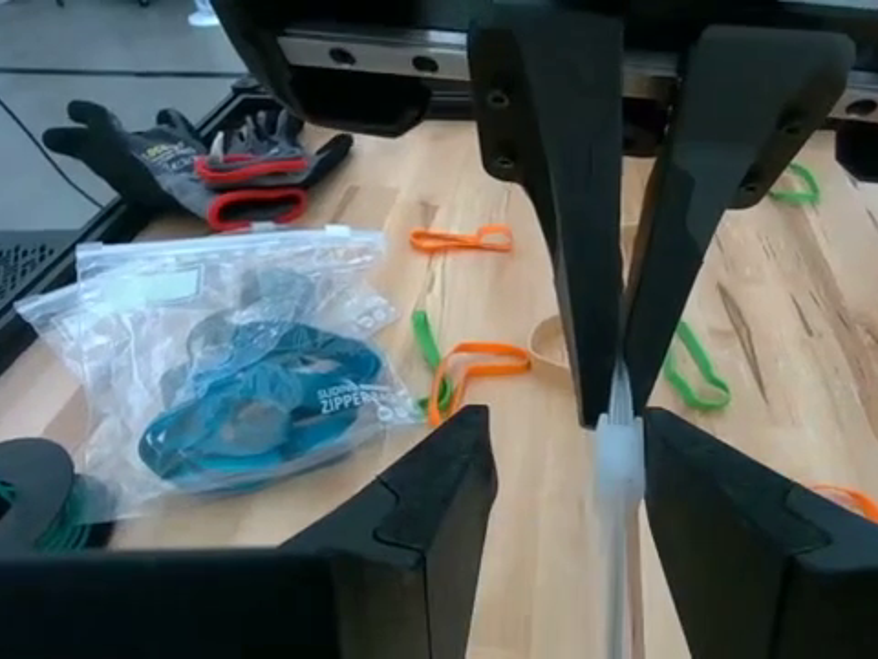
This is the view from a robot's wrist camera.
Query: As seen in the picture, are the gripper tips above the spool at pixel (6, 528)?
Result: yes
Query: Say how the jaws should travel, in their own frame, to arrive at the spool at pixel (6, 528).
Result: left 21.3 centimeters, down 9.6 centimeters, forward 9.5 centimeters
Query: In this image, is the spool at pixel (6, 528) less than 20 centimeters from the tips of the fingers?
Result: no
